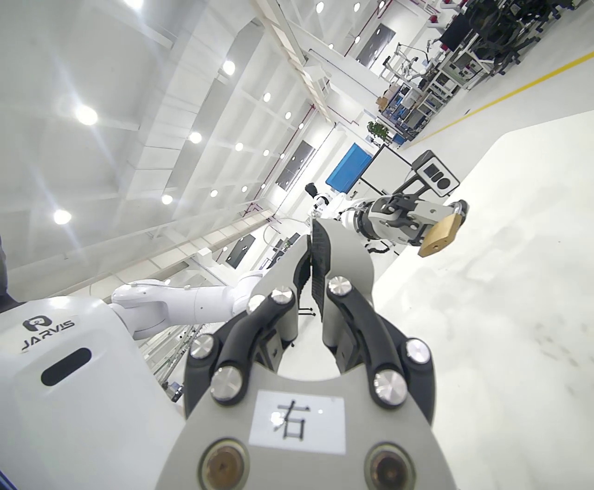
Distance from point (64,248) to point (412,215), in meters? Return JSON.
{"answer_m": 4.30}
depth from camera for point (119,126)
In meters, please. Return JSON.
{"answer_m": 2.57}
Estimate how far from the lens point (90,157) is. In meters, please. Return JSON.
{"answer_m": 2.52}
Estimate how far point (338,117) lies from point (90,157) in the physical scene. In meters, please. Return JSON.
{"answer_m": 5.25}
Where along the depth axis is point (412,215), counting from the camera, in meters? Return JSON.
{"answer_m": 0.25}
